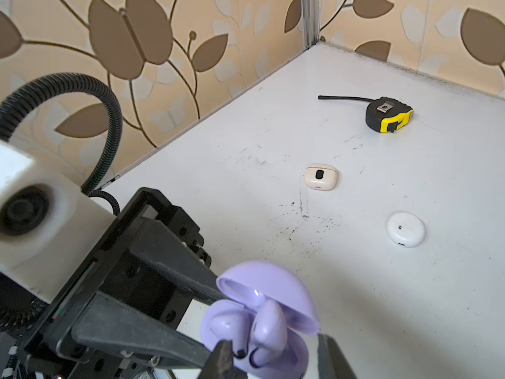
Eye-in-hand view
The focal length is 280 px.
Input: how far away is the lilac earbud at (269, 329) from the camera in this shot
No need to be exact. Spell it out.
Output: eleven centimetres
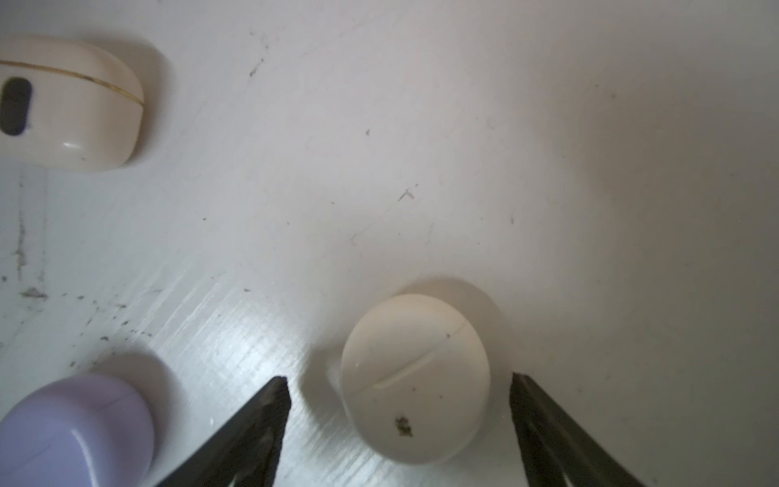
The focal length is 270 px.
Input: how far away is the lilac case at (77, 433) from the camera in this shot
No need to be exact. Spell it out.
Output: nine centimetres
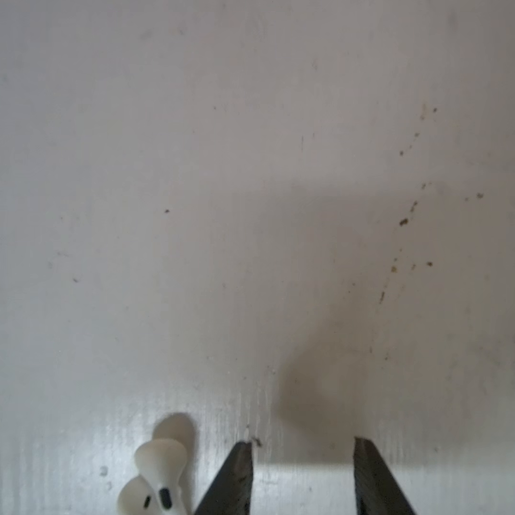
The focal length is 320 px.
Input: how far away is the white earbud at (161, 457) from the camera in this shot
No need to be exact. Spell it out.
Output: eleven centimetres
